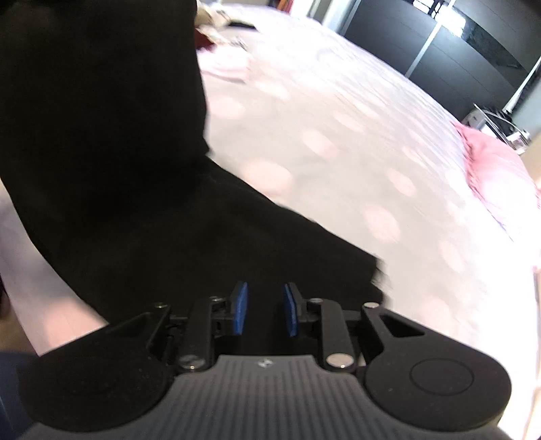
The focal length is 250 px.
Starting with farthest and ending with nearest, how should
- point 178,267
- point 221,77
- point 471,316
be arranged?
point 221,77, point 471,316, point 178,267

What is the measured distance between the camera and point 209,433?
0.034 metres

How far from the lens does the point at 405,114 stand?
2.226 feet

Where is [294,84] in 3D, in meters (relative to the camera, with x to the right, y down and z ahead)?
(0.066, -0.330, 0.519)

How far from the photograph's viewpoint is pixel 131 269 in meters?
0.166

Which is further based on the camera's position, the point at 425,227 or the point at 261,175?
the point at 425,227

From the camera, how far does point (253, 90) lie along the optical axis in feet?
1.477

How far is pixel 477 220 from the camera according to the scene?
19.23 inches

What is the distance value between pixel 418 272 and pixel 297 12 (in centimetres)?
370.7

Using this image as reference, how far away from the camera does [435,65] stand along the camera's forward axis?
4.723 feet

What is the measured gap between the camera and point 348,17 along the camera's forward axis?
161.6cm

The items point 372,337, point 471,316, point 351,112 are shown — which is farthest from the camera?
point 351,112

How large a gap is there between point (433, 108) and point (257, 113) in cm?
101.8

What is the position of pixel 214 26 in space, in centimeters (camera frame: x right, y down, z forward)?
(-17.2, -66.1, 62.5)

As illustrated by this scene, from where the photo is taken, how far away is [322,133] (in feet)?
1.427

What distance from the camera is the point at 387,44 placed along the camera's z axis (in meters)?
1.590

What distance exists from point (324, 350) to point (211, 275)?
0.405 feet

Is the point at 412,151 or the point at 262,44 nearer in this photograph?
the point at 412,151

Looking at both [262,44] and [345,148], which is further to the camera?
[262,44]

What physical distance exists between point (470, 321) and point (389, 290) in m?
0.212

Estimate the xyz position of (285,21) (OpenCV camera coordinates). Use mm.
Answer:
(94, -1033, 958)

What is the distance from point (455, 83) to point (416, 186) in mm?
1951

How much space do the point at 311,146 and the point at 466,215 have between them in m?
0.431
